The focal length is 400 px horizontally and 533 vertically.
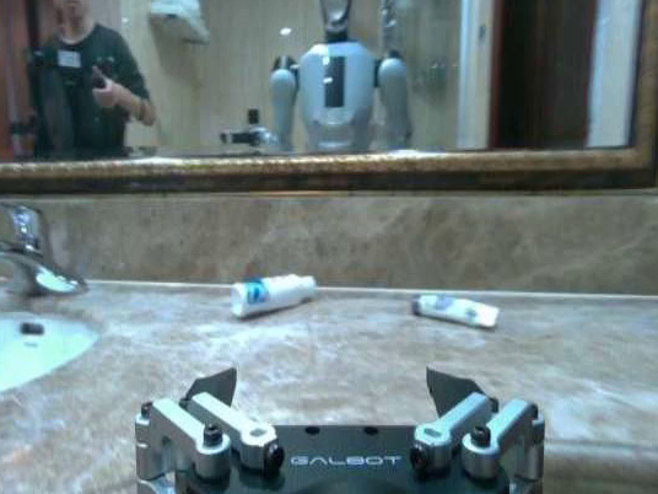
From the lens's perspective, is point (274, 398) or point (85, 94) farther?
point (85, 94)

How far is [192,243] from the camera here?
73.0 cm

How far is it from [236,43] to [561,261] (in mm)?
2481

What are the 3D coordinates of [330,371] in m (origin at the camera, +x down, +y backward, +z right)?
(0.103, -0.440, 0.002)

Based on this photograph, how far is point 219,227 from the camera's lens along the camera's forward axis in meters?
0.72

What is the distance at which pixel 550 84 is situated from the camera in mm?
1393

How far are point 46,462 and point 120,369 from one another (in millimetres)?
145

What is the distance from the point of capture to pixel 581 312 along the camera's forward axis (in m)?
0.58

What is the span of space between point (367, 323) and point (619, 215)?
16.75 inches

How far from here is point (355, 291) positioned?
27.11 inches

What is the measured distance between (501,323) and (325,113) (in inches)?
40.77

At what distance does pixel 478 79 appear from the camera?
5.727 feet

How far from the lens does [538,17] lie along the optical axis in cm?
159.6

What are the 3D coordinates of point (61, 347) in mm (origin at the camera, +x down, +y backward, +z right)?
(104, -531, -368)

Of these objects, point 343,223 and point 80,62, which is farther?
point 80,62

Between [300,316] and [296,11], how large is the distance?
231.8 cm

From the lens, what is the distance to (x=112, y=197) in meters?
0.74

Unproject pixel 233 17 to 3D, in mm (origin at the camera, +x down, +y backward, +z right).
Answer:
(-1148, -2651, -639)

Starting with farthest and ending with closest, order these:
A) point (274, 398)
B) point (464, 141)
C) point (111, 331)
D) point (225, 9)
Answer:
point (225, 9) > point (464, 141) > point (111, 331) > point (274, 398)

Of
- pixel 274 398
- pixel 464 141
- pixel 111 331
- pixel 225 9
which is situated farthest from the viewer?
pixel 225 9

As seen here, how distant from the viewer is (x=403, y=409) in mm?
372

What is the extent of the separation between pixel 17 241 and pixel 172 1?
2.22 m

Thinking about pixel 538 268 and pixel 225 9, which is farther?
pixel 225 9
